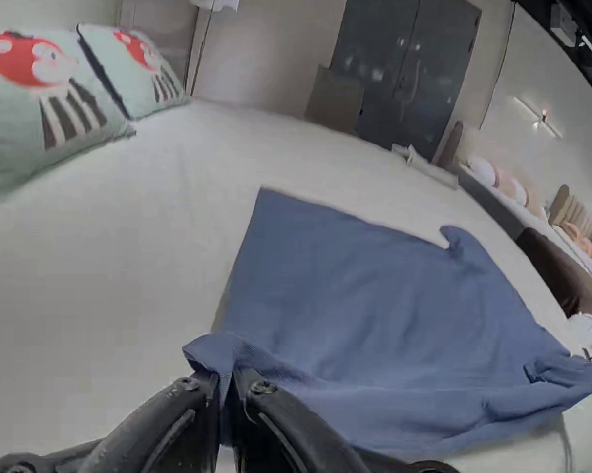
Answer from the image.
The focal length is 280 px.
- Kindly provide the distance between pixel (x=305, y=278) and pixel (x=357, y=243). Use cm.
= 14.8
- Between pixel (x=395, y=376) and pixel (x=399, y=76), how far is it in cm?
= 304.4
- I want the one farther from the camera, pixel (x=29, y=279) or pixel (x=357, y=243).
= pixel (x=357, y=243)
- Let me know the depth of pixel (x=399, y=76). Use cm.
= 250.8
